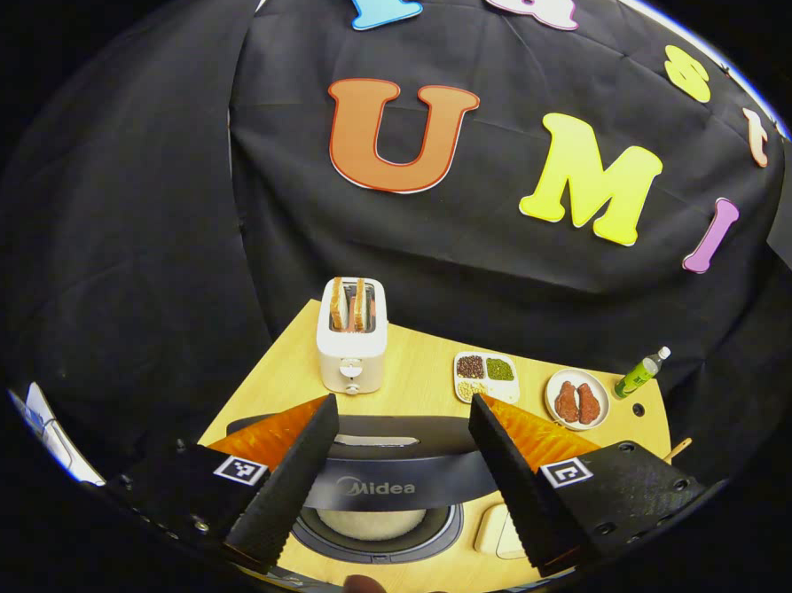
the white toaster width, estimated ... 10.9 centimeters
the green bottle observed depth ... 45.3 centimeters
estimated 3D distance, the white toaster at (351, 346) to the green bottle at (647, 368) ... 63.8 centimeters
